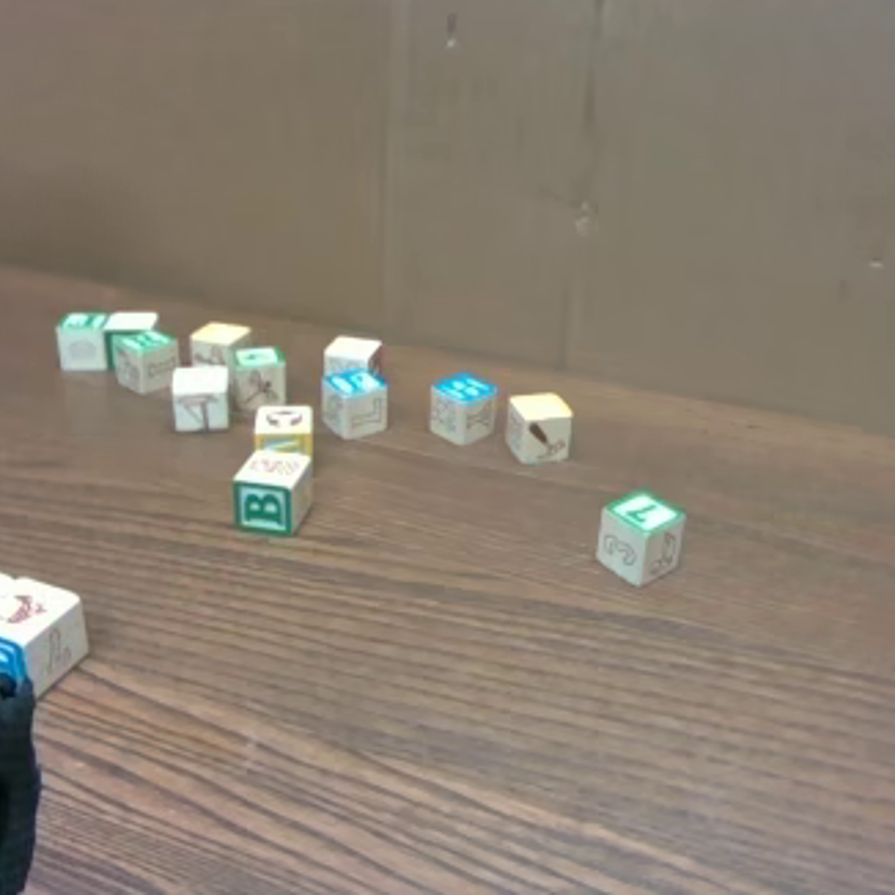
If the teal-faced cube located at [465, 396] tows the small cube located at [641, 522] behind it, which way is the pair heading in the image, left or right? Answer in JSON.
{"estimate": "left"}
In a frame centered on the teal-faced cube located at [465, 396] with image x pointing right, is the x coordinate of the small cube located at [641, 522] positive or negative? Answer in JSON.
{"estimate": "positive"}
